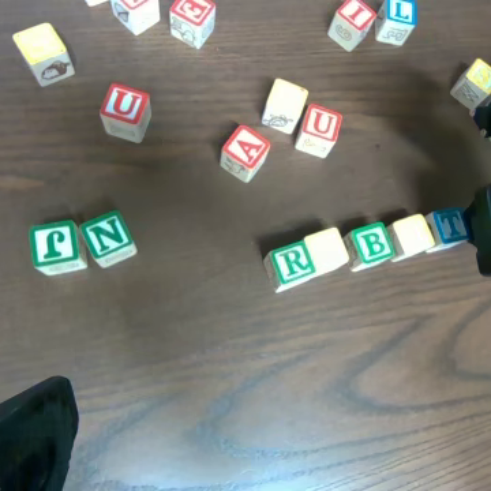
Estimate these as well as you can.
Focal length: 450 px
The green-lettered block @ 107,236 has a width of 3.0 cm.
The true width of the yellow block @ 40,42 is 3.0 cm.
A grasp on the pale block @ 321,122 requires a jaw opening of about 3.1 cm.
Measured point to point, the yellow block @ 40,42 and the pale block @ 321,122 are 23.0 cm apart.
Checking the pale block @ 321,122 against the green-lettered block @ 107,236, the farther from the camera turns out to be the pale block.
